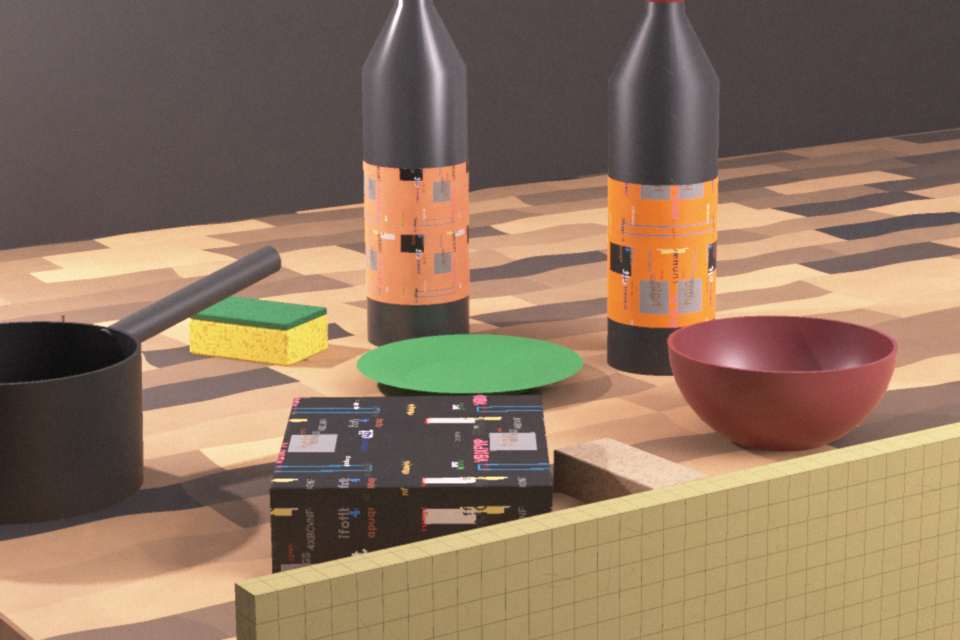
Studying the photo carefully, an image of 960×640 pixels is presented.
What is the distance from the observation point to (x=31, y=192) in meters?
2.301

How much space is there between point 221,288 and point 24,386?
243 millimetres

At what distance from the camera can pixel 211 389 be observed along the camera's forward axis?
1772 millimetres

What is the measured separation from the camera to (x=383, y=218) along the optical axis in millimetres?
1864

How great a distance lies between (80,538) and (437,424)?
0.241 m

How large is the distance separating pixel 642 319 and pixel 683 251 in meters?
0.064

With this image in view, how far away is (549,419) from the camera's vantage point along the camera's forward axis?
1.683 meters

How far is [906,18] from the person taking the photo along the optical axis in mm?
2911

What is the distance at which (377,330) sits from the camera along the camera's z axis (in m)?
1.895

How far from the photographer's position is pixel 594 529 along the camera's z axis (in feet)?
3.544

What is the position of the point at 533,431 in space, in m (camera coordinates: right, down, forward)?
(0.035, 0.072, 1.452)

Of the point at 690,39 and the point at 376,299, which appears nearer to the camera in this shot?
the point at 690,39

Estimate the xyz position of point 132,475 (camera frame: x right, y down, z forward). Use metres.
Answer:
(-0.234, 0.105, 1.513)

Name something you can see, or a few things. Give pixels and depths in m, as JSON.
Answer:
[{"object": "bottle", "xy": [660, 190], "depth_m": 1.764}, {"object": "box", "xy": [403, 472], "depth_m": 1.370}]

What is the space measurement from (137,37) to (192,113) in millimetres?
104

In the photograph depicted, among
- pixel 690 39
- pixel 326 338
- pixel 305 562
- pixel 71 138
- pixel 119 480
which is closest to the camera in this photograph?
pixel 305 562

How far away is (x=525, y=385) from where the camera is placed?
1737 mm

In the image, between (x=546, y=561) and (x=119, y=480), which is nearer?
(x=546, y=561)
